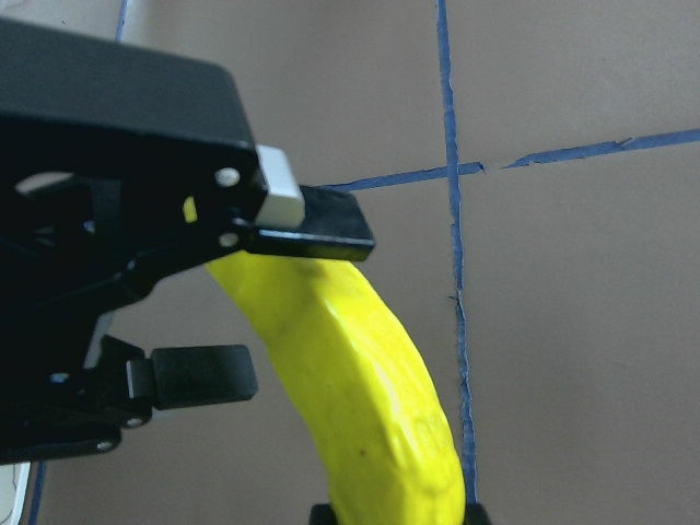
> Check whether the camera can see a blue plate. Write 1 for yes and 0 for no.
0
> is the banana at x=350, y=373 nearer to camera compared to the spot at x=661, y=117
Write 1 for yes and 0 for no. It may not be in the frame, in which case answer 'None'.
1
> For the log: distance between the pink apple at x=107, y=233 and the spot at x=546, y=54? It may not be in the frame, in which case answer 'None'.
None
